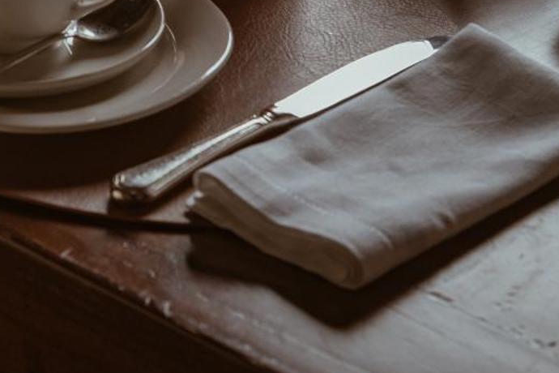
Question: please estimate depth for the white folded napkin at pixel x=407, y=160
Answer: approx. 4.4 feet

